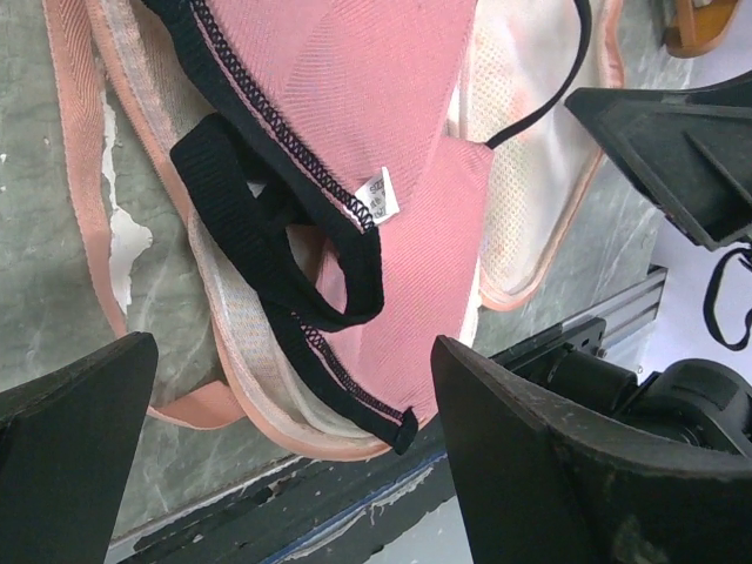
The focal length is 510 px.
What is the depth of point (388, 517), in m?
0.35
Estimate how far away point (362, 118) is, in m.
0.18
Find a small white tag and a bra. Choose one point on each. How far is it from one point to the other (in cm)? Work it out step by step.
Small white tag: pixel (381, 197), depth ≈ 17.2 cm
Bra: pixel (403, 94), depth ≈ 19.2 cm
Difference in the image plane ≈ 4.4 cm
Depth difference = 19.2 − 17.2 = 2.0 cm
Straight-line distance = √(difference in the image plane² + depth difference²) = √(4.4² + 2.0²) = 4.8 cm
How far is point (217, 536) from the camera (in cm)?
25.4
